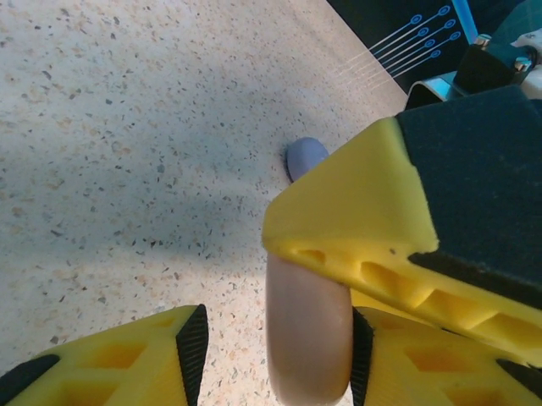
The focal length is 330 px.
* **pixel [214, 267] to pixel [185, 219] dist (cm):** 3.0
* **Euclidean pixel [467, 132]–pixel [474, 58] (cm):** 8.9
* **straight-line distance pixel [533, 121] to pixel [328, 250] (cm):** 4.9
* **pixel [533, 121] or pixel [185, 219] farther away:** pixel [185, 219]
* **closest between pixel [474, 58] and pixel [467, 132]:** pixel [467, 132]
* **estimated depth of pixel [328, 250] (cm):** 6.5
